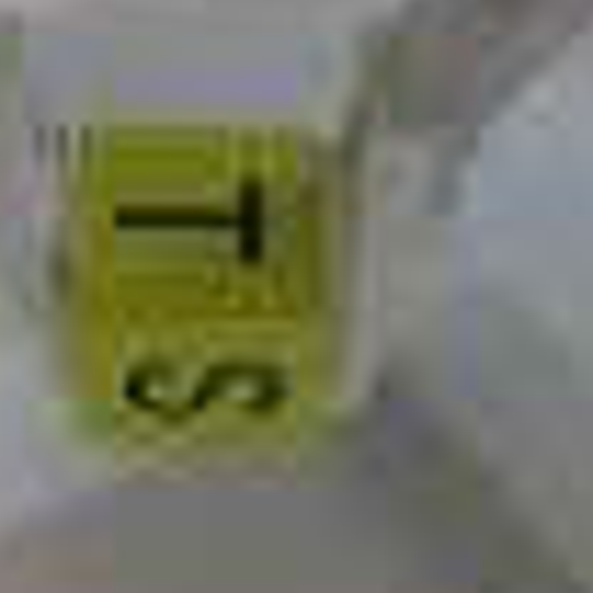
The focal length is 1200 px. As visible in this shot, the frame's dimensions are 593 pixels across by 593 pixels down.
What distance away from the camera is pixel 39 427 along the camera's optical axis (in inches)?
11.70

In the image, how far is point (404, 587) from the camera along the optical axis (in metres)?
0.289

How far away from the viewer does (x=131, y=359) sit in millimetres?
162

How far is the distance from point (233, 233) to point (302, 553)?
148 mm

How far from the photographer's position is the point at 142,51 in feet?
0.999

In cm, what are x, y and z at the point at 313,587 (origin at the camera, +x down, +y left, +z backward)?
(6.9, -0.4, -28.4)

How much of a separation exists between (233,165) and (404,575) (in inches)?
6.18

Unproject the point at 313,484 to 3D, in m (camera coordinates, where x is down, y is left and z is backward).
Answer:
(0.048, -0.004, -0.303)

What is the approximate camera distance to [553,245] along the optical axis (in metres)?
0.371

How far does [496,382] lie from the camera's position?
1.101 feet

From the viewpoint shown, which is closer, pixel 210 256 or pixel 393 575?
pixel 210 256

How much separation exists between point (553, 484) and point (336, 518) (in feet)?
0.200

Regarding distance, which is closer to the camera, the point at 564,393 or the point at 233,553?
the point at 233,553

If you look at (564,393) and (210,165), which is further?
(564,393)

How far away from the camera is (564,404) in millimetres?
335

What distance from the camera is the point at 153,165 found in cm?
16.4

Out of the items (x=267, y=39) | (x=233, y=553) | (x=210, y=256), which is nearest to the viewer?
(x=210, y=256)

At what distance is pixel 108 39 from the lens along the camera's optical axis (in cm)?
29.5

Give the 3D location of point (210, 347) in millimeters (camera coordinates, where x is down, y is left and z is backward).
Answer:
(7, 11, -160)

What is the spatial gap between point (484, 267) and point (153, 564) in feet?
0.463

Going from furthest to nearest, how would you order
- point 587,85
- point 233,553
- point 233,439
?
point 587,85, point 233,553, point 233,439

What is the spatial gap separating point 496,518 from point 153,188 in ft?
0.576

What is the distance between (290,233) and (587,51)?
26.6 cm
